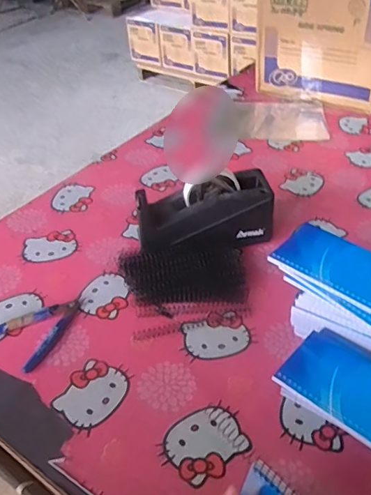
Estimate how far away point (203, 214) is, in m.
0.637
